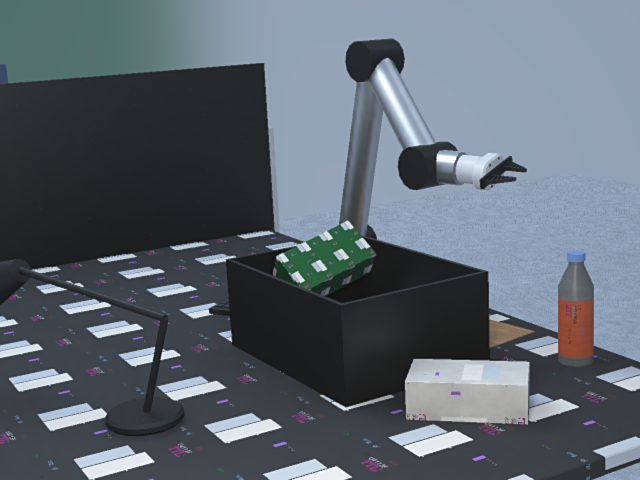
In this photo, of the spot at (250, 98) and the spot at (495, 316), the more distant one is the spot at (250, 98).
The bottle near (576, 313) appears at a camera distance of 1.72 metres.
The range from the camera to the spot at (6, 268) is 1.68 metres.
